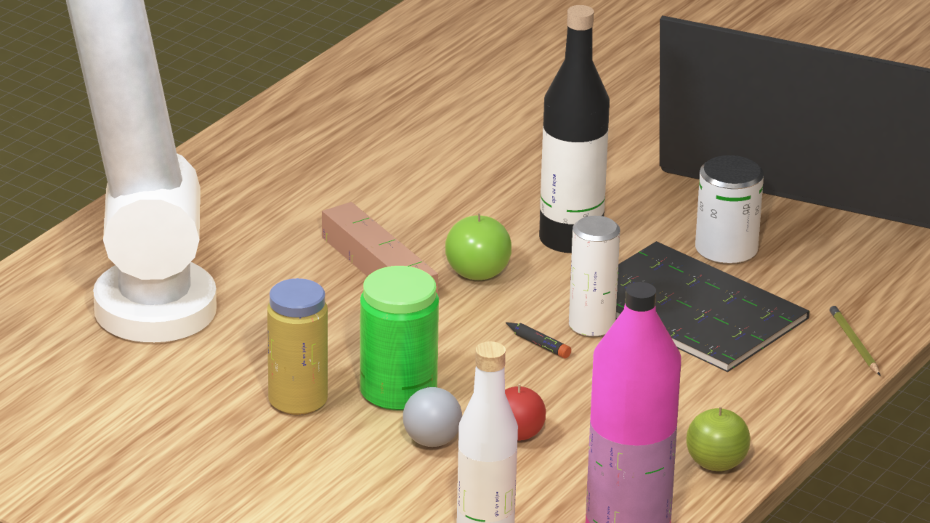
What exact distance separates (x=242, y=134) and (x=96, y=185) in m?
1.187

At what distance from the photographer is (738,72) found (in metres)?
4.056

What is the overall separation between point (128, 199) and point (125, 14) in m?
0.222

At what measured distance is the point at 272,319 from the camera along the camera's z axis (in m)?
3.674

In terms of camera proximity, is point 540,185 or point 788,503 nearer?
point 540,185

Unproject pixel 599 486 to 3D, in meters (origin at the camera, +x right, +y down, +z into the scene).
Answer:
(0.136, 0.228, 3.465)

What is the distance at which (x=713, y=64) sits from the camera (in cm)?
406.3

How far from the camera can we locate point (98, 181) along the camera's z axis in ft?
17.755

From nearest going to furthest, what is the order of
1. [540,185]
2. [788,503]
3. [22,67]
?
1. [540,185]
2. [788,503]
3. [22,67]

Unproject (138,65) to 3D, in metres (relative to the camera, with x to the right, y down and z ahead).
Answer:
(-0.353, -0.212, 3.697)

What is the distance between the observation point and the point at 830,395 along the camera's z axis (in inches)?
148.93

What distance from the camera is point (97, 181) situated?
541.2cm

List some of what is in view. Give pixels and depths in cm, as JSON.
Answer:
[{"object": "jar", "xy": [297, 346], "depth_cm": 367.6}, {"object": "can", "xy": [593, 275], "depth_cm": 382.6}]

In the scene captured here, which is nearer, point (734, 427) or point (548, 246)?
point (734, 427)

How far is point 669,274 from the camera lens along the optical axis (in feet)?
13.030

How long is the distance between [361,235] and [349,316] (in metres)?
0.122

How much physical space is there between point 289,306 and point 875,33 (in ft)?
3.886

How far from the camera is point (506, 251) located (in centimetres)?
394.6
